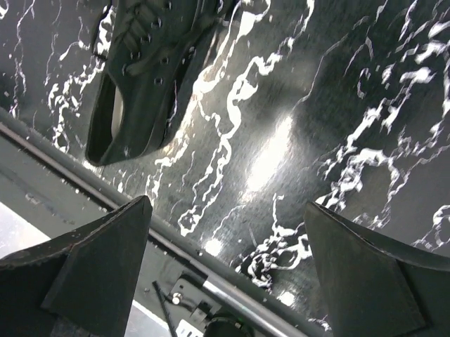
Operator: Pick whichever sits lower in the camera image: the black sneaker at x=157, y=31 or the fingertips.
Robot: The fingertips.
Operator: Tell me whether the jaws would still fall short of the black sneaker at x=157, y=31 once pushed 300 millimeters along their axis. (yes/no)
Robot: No.
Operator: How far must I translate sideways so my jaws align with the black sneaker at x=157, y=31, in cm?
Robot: Left 5.9 centimeters.
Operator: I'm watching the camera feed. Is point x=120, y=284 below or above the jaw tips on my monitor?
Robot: Below.
